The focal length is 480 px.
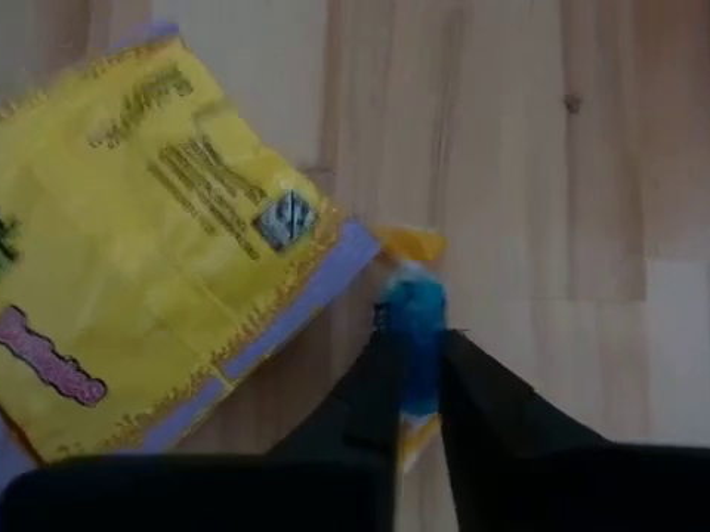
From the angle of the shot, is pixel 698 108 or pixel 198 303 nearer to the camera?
pixel 198 303

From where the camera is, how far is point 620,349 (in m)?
0.133

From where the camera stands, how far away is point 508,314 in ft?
0.416

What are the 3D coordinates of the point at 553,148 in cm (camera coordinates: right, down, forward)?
(5.7, -3.3, 13.5)

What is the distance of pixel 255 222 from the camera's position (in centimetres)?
10.1

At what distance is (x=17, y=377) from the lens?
90 mm

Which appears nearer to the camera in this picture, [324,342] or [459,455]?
[459,455]

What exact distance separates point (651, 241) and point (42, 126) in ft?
0.522

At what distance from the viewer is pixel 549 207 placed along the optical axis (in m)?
0.133

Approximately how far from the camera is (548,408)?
6.8 centimetres

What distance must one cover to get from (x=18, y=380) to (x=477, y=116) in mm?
122

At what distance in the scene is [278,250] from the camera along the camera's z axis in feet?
0.335

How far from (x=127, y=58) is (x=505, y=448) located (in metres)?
0.108

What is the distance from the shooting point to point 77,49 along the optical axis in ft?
0.365

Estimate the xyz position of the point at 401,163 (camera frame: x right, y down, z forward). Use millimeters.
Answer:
(12, -27, 125)

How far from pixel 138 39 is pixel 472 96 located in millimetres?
85

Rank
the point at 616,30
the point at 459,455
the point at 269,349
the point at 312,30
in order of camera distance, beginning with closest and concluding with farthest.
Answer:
1. the point at 459,455
2. the point at 269,349
3. the point at 312,30
4. the point at 616,30
